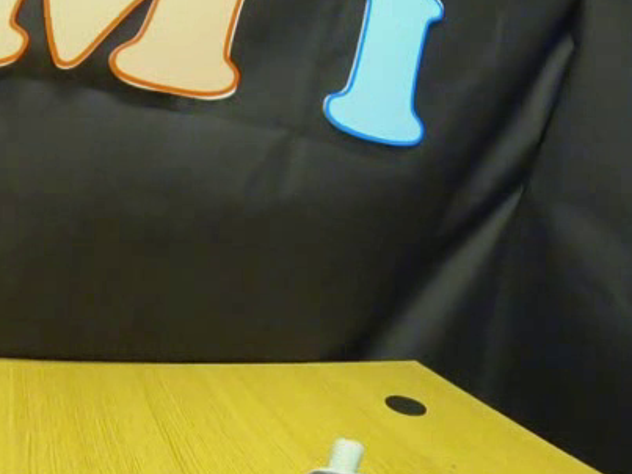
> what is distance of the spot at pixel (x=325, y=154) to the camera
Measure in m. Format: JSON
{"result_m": 0.601}
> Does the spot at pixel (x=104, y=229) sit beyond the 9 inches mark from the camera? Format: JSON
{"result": true}
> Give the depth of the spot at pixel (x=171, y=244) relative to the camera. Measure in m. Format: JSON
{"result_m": 0.533}
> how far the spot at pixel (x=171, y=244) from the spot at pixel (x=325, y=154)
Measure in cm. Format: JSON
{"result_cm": 21.5}
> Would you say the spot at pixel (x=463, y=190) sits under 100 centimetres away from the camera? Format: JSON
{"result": true}
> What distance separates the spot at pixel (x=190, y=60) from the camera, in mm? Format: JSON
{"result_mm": 491}
